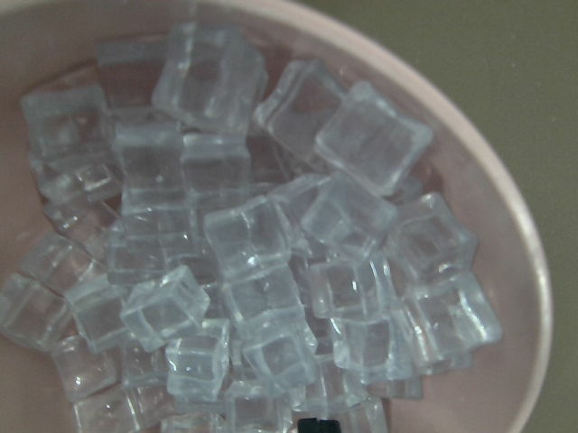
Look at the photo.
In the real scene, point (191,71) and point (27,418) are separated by 153 millimetres, point to point.
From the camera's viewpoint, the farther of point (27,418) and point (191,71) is point (27,418).
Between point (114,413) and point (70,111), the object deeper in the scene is point (114,413).
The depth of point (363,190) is 134 millimetres.
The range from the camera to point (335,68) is 128 millimetres.
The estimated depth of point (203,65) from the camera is 124 millimetres.
